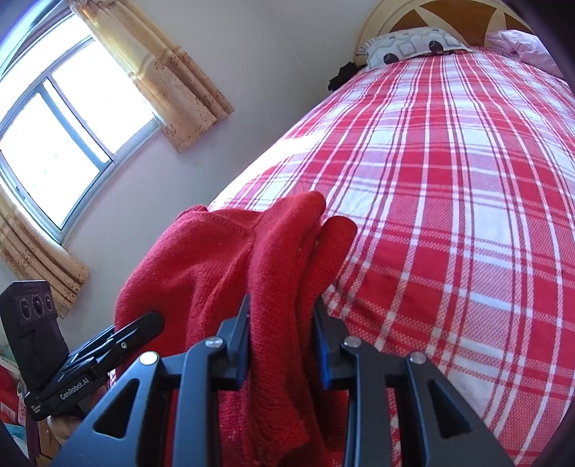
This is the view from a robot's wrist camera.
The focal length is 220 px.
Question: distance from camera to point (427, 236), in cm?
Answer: Around 17.8 cm

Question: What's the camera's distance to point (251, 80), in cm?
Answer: Around 121.8 cm

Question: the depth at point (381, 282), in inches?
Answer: Around 7.1 in

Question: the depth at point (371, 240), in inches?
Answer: Around 8.5 in

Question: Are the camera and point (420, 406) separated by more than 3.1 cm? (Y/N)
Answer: Y

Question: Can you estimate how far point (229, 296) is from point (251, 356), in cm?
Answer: Around 5.5 cm

